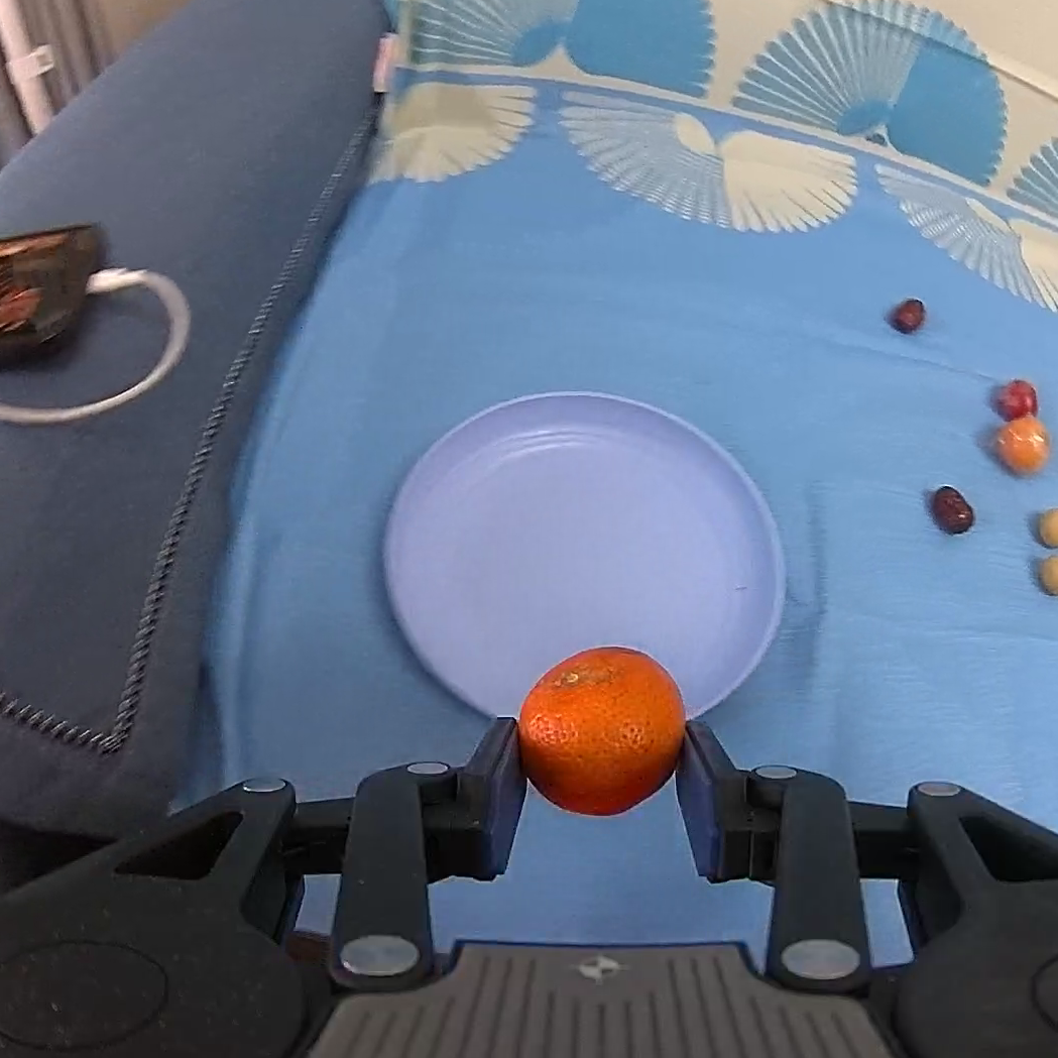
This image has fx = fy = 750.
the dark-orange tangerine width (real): 31 mm
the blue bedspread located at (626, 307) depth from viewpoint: 491 mm
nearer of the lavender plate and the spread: The lavender plate
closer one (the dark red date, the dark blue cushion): The dark blue cushion
